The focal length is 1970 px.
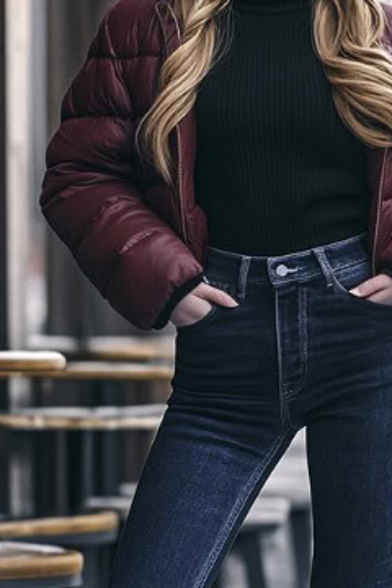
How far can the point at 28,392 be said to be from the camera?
6.63m

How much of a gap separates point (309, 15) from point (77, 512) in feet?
7.59

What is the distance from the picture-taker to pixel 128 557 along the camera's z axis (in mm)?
3263

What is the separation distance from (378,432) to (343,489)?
0.11 m

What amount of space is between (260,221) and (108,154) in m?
0.29

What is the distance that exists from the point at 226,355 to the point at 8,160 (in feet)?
9.61

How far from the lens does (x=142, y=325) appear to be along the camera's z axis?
3336 mm

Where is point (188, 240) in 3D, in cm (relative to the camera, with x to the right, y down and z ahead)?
(-1, -9, 332)

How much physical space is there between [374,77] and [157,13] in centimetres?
41

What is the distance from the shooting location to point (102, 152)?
3375 millimetres

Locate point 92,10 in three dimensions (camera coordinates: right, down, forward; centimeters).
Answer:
(-48, -131, 919)

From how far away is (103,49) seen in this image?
3420 mm

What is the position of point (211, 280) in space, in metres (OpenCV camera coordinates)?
(0.03, -0.02, 3.34)

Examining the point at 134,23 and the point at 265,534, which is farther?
the point at 265,534

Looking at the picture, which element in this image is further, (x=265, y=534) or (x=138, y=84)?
(x=265, y=534)

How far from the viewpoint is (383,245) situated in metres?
3.32

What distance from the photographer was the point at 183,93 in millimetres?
3262

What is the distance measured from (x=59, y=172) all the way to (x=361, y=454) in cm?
71

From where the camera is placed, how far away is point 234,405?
3.33 metres

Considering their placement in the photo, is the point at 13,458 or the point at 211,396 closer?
the point at 211,396

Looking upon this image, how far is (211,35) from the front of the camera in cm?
331
